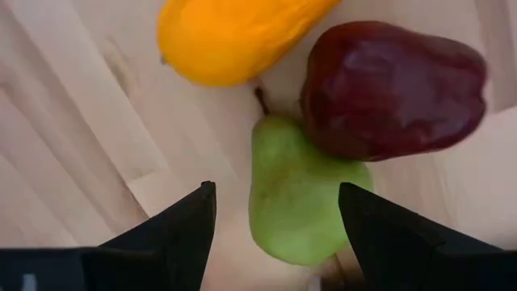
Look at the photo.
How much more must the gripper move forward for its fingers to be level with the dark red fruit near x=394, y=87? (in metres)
0.014 m ahead.
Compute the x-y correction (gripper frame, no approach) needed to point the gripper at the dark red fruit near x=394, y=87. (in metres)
Go 0.047 m right and 0.041 m up.
